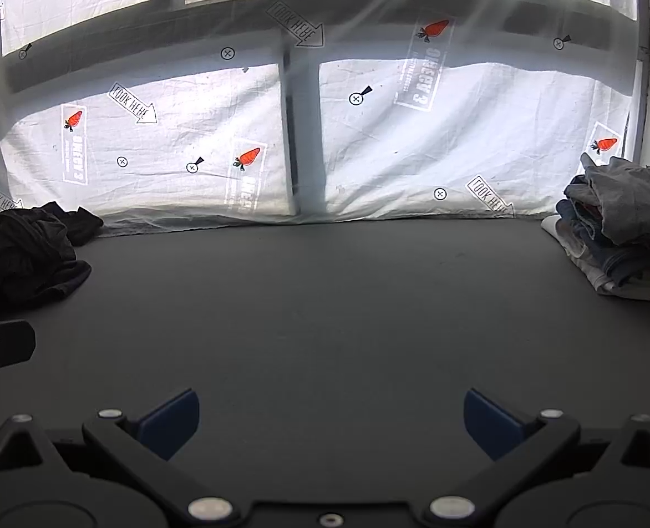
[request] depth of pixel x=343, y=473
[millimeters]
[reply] Somewhere near 363 mm.
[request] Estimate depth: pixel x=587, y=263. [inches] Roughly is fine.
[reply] That's 25 in.
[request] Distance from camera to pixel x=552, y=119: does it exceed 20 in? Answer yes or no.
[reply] Yes.
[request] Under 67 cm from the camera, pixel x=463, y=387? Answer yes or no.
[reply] Yes.
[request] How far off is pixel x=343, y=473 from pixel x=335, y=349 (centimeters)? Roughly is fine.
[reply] Close to 19 cm.
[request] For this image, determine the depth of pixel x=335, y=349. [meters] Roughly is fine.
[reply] 0.54 m or so.
